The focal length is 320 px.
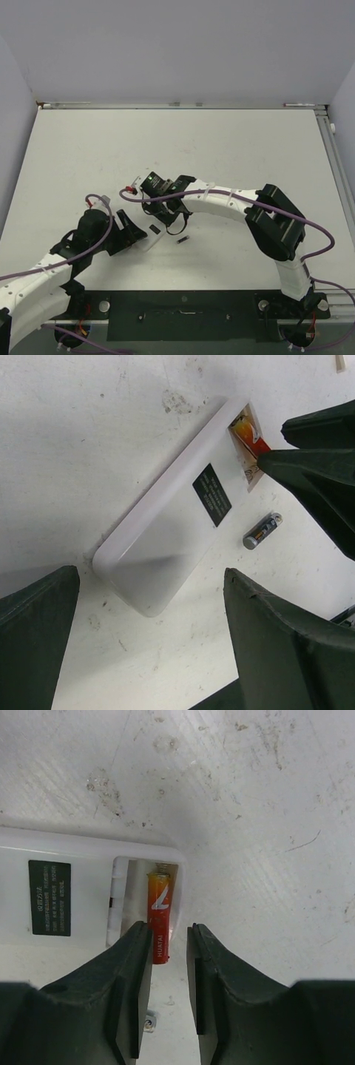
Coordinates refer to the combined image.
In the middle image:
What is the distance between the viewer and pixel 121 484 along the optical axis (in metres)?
0.16

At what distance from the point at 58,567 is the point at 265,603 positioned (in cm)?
9.4

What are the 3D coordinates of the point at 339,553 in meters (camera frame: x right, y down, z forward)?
(0.207, 0.026, 0.421)

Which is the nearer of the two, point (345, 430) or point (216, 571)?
point (345, 430)

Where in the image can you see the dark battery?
[262,532]

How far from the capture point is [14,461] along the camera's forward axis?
11.9 centimetres

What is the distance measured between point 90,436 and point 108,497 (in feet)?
0.10

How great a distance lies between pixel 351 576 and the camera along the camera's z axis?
49.2 centimetres

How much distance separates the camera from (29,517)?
0.13 metres

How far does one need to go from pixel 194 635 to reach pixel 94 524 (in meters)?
0.13

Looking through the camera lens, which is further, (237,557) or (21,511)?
(237,557)

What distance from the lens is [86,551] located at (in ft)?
0.50

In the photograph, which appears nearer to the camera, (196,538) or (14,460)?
(14,460)

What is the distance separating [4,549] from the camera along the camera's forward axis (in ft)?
0.41

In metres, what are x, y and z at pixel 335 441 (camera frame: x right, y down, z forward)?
(0.085, -0.049, 0.178)

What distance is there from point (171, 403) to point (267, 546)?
16.1cm

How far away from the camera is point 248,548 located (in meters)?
0.25

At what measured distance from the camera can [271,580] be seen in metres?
0.30
